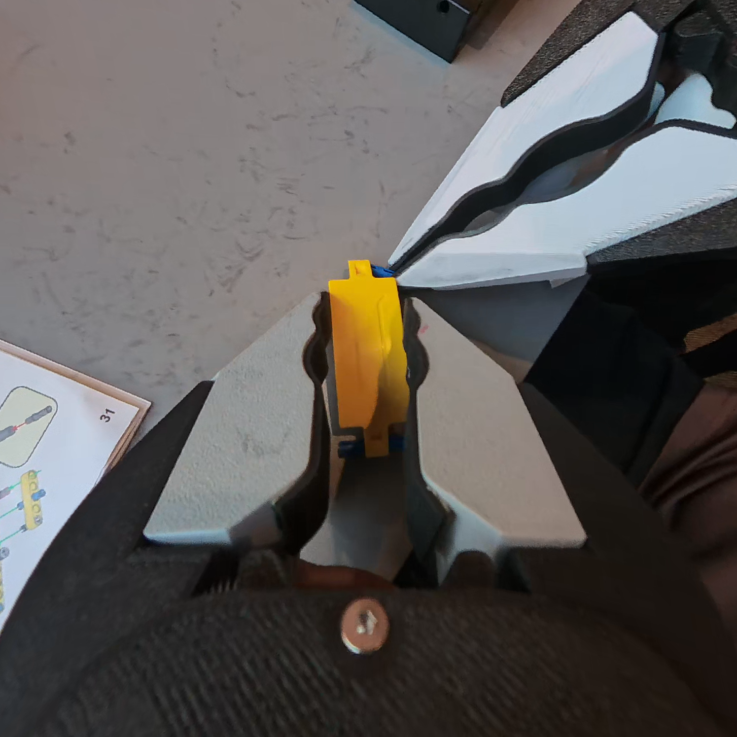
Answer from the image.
sensor-to-blue pin located at (381, 273) distance (centimeters): 15.1
range the grey table located at (145, 149) to the blue pin located at (381, 273) (centimeters): 10.3
measured distance the spot at pixel (561, 15) to the spot at pixel (73, 331) (centimeters): 27.9
lens-to-grey table located at (145, 149) distance (centimeters): 15.2
the spot at pixel (426, 172) range from camera (centimeters): 17.2
measured depth of the spot at pixel (307, 4) (centimeters): 18.0
closer to camera (the spot at pixel (381, 38) vs the spot at pixel (487, 124)): spot at pixel (487, 124)
range offset the spot at pixel (561, 15) behind the spot at pixel (265, 287) (centimeters): 5.7
